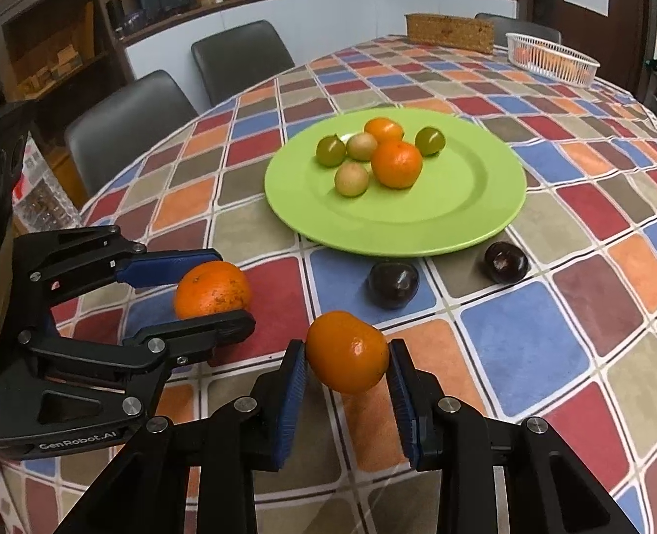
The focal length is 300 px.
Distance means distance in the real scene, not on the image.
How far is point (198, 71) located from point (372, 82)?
0.742 m

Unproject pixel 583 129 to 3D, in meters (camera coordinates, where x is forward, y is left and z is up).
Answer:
(0.283, -0.358, 0.197)

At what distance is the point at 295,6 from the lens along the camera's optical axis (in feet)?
3.149

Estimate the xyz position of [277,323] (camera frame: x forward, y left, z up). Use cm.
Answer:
(17.4, 3.0, -3.3)

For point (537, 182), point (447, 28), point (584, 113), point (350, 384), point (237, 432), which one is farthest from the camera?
point (447, 28)

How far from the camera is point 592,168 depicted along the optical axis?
8.88 inches

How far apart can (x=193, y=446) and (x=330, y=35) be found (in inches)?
65.23

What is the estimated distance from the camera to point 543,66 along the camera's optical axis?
17.82 inches

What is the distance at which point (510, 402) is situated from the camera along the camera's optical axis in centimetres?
12.0

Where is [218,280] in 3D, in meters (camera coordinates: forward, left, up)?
(0.131, 0.050, -0.006)

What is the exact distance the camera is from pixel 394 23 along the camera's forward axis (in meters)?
1.397

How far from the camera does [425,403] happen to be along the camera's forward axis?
0.074m

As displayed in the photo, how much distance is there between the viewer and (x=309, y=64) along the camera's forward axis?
591 millimetres

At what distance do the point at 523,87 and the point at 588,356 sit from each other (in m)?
0.500

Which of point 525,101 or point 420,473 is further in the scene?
point 525,101

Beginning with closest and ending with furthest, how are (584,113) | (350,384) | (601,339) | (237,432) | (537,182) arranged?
(237,432) → (350,384) → (601,339) → (537,182) → (584,113)

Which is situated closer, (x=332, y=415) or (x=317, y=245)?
(x=332, y=415)

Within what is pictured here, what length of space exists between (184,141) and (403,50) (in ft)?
1.895

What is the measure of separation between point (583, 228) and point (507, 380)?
0.508 feet

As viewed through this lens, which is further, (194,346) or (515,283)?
(515,283)

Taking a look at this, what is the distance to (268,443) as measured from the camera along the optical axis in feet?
0.219

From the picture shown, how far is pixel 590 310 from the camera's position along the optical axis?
13.8 centimetres

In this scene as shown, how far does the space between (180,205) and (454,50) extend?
0.761m
